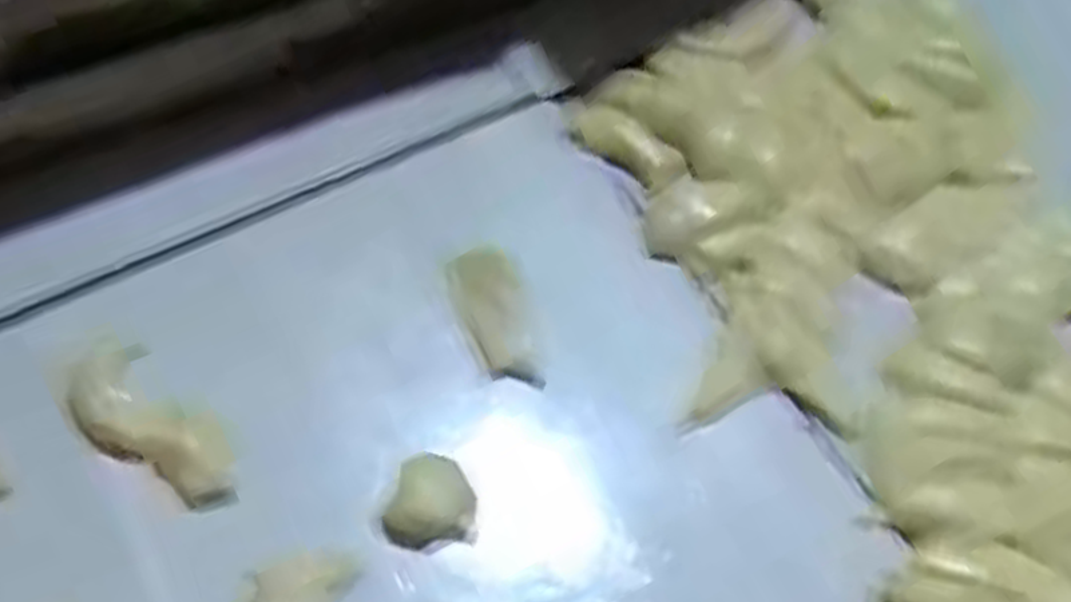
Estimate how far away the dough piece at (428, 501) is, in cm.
45.2
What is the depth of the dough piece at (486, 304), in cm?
49.8
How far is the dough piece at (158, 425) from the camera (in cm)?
46.2
